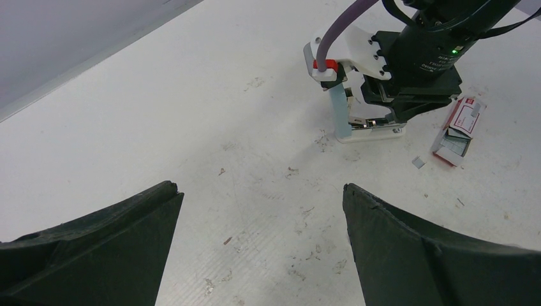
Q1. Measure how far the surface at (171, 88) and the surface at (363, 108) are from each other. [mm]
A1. 304 millimeters

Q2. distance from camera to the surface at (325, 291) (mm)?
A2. 324 millimeters

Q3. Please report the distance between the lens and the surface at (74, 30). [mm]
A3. 433 millimeters

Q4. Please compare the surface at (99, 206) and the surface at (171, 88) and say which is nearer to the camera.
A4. the surface at (99, 206)

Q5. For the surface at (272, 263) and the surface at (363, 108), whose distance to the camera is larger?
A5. the surface at (363, 108)

